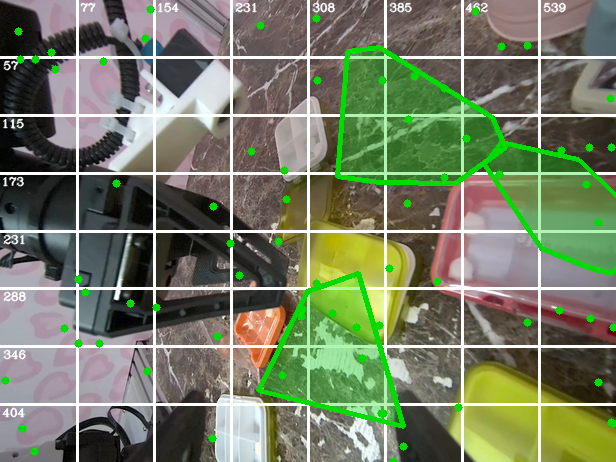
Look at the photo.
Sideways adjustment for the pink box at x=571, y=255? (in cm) 12.4 cm right
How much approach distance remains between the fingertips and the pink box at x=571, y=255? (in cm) Around 5.0 cm
